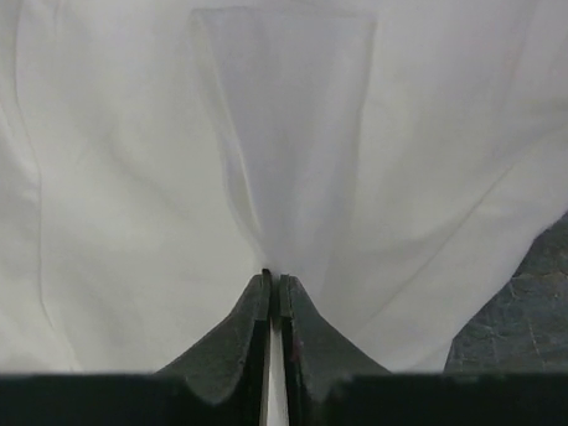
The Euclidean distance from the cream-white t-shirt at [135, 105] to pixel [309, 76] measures 7 cm.
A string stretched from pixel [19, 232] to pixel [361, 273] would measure 14 cm.
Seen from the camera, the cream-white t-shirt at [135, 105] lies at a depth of 19 cm.
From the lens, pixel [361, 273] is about 19 cm away.
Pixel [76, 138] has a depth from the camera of 19 cm.
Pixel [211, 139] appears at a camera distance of 19 cm.
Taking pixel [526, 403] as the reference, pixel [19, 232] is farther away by 16 cm.
